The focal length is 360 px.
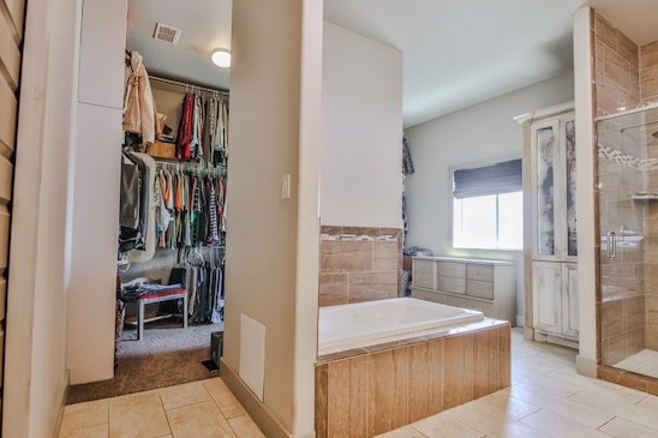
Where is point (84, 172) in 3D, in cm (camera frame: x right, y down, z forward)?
(-155, -30, 229)

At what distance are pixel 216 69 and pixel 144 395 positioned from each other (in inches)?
125

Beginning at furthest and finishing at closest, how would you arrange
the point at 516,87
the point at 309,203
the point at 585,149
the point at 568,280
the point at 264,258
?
the point at 516,87 → the point at 568,280 → the point at 585,149 → the point at 264,258 → the point at 309,203

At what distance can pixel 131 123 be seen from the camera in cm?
282

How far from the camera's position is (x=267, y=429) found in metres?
1.74

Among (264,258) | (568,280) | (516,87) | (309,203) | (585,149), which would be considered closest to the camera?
(309,203)

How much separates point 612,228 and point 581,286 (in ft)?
1.76

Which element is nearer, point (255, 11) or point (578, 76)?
point (255, 11)

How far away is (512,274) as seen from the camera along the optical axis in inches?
164

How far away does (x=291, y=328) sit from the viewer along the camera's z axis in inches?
62.9

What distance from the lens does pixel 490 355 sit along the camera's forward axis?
2271 mm

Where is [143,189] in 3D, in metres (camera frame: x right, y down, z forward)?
(-1.69, -0.27, 3.29)

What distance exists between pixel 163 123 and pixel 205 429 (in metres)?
3.17

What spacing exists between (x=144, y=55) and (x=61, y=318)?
9.36 ft

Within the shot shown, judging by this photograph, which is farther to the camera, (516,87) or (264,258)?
(516,87)

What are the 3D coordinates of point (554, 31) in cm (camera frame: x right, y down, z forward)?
(192, -160, 308)

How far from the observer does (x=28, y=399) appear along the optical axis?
111 centimetres

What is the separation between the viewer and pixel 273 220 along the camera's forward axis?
1824mm

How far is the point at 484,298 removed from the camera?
4.05m

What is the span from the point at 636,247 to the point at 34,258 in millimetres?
3992

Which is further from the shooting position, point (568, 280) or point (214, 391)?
point (568, 280)

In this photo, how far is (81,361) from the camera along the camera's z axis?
2276 mm

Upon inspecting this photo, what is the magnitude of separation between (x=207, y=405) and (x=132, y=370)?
84 cm
